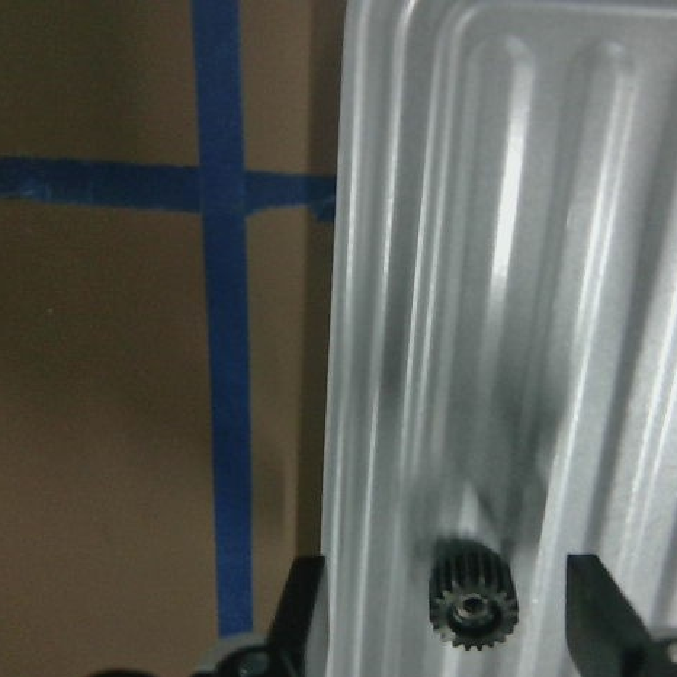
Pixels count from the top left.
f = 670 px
How much left-right adjustment before the fingers are lined up with the ribbed metal tray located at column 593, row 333 (metres)?
=> Right by 0.032 m
by how far is the gear above or below the gripper axis in the wrist cam image
(Unit: metres)
=> Up by 0.003 m
At what distance from the camera does the gear appear (metres)?
=> About 0.157 m
